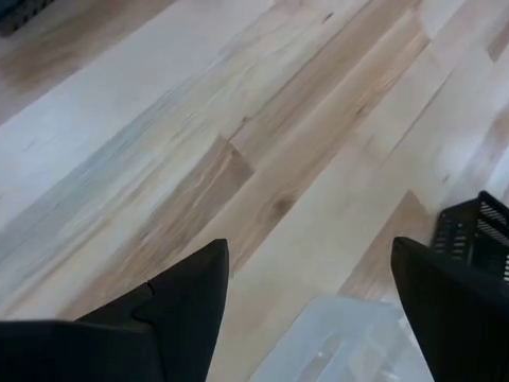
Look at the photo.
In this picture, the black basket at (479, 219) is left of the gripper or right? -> right
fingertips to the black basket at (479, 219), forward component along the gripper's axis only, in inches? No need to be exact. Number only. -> 9
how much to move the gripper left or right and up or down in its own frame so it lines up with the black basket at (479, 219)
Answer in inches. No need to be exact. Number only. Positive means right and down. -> 8, 3
